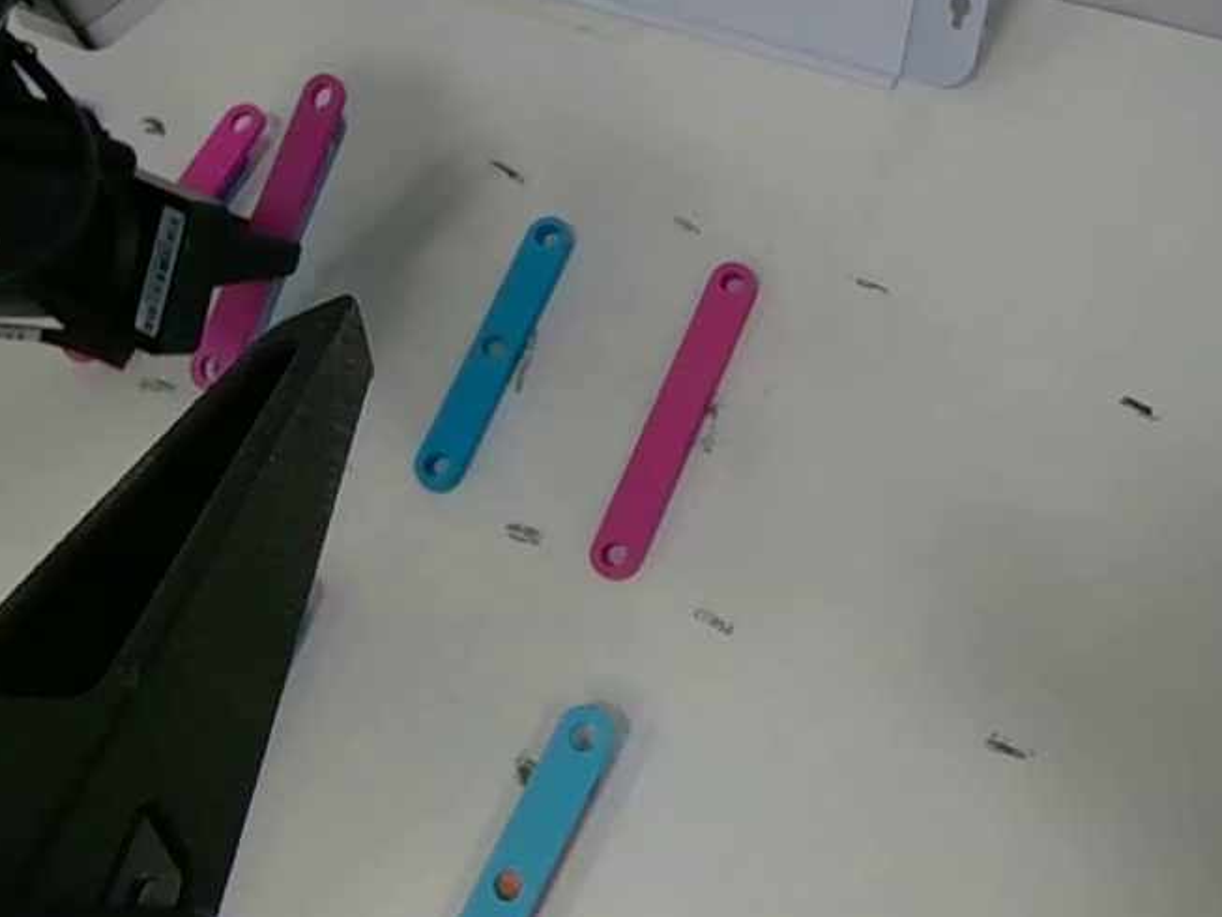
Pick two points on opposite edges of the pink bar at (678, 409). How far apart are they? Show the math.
True size ~ 13.0 cm
Edges: (607, 578), (741, 265)
Size in the image = sqrt((741 - 607)**2 + (578 - 265)**2) = 340 px
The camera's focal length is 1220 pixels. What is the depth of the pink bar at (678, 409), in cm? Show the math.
Depth = focal length * true size / size in the image = 1220 * 13.0 / 340 = 46.6 cm
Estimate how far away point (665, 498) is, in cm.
43.4
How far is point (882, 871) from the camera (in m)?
0.378
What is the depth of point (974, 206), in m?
0.473
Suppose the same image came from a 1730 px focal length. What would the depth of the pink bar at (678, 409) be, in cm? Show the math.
Depth = focal length * true size / size in the image = 1730 * 13.0 / 340 = 66.1 cm
